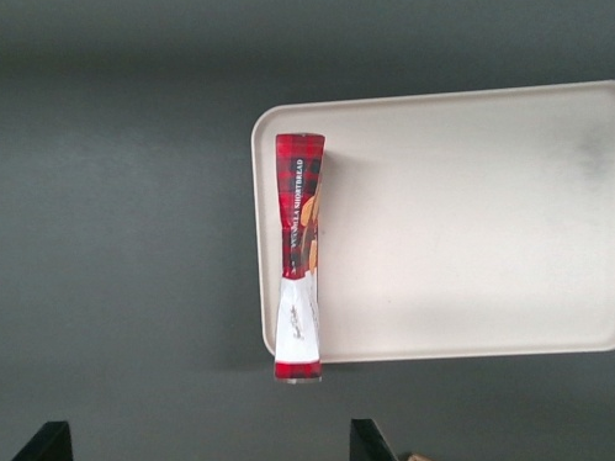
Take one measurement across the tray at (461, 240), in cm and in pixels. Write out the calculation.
Actual size ≈ 26.4 cm
Edge pixels: (441, 95), (452, 357)
Size in pixels = √((452 − 441)² + (357 − 95)²) = 262 px
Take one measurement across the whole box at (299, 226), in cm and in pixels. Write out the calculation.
Actual size ≈ 20.5 cm
Edge pixels: (298, 379), (300, 133)
Size in pixels = √((300 − 298)² + (379 − 133)²) = 246 px
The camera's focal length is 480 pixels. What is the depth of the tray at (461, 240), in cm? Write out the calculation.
Distance = focal length × actual size / size in pixels = 480 × 26.4 / 262 = 48.4 cm
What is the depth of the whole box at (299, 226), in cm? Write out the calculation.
Distance = focal length × actual size / size in pixels = 480 × 20.5 / 246 = 40.0 cm
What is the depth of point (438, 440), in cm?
50.7
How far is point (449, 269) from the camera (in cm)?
48.4
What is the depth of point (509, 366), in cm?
49.2
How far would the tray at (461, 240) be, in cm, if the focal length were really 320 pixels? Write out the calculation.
Distance = focal length × actual size / size in pixels = 320 × 26.4 / 262 = 32.2 cm
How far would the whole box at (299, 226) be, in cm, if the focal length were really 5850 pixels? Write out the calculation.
Distance = focal length × actual size / size in pixels = 5850 × 20.5 / 246 = 487.5 cm
